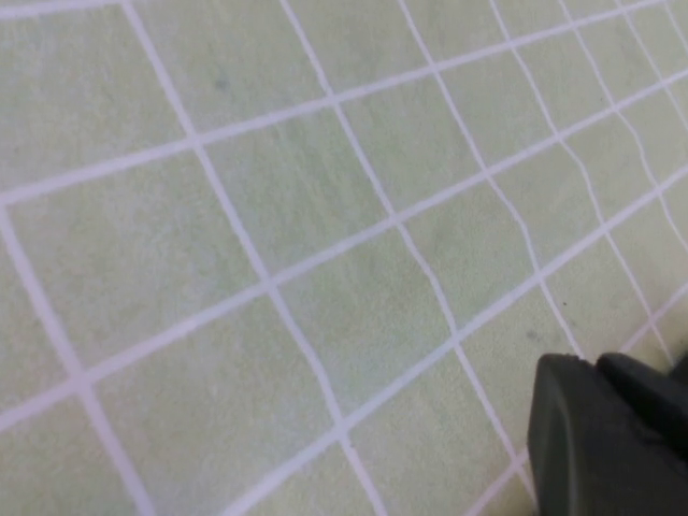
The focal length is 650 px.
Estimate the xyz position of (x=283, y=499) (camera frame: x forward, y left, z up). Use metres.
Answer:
(0.146, 0.013, -0.052)

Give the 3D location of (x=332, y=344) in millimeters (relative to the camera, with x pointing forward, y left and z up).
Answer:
(165, 2, -20)

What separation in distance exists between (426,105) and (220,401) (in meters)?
0.12

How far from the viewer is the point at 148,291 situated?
0.470ft

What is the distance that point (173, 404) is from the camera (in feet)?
0.46

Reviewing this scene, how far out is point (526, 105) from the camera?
24.0 cm

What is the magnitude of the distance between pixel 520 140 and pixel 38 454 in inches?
7.13

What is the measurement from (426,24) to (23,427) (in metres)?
0.17

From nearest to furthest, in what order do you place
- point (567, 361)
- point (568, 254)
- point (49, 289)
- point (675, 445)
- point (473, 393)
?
point (675, 445) < point (567, 361) < point (49, 289) < point (473, 393) < point (568, 254)

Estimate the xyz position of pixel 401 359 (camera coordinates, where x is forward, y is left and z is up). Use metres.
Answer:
(0.175, -0.017, -0.025)

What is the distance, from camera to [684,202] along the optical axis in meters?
0.28

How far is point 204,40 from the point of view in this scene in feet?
0.56

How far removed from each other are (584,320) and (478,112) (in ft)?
0.26

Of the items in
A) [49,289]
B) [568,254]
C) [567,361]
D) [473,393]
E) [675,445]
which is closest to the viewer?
[675,445]

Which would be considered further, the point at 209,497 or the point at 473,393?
the point at 473,393

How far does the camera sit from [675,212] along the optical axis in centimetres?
27.8

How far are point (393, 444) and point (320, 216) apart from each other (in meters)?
0.06

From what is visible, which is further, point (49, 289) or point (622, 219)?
point (622, 219)

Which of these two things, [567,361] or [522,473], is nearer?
[567,361]

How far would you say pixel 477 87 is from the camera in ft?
0.75

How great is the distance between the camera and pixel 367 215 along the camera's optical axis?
184 mm

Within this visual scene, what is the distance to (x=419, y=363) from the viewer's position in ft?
0.59

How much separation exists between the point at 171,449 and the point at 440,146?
4.93 inches
